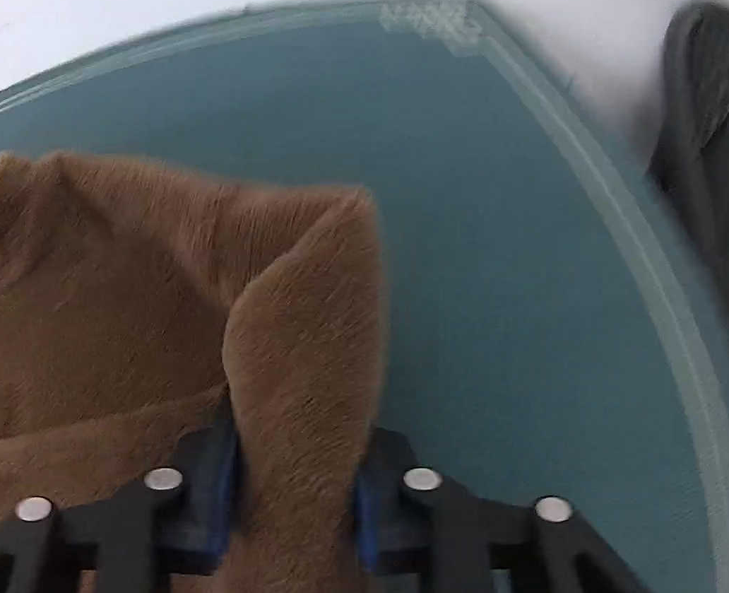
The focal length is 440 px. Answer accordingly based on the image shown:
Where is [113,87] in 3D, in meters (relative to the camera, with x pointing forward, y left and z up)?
(0.246, 0.173, 0.149)

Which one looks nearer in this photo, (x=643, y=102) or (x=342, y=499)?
(x=342, y=499)

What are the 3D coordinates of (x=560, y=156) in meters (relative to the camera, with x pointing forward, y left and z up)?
(0.202, -0.104, 0.070)

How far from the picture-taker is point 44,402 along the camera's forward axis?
5.06 inches

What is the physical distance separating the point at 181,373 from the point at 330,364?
0.07m

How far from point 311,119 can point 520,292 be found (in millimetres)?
135

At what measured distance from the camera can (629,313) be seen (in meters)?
0.16

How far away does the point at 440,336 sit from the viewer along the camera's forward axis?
6.07 inches

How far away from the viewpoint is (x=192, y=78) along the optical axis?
24.2cm

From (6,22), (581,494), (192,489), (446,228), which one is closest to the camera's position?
(192,489)

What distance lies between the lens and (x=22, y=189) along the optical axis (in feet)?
0.45

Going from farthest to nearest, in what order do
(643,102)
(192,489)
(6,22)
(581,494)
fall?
(643,102)
(6,22)
(581,494)
(192,489)

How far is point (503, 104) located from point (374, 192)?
10.6cm

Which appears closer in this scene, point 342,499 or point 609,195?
point 342,499

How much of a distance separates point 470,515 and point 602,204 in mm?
173

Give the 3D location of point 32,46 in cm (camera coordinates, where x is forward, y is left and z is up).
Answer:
(26.2, 29.3, 23.1)

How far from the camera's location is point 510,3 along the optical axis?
0.32 metres

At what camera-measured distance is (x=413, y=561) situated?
0.07 meters

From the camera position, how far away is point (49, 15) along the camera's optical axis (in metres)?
0.24

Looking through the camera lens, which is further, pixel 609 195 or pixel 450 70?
pixel 450 70

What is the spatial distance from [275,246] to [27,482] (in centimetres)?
12.6

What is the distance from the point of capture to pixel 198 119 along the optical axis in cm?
21.7

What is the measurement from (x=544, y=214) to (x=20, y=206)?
229mm
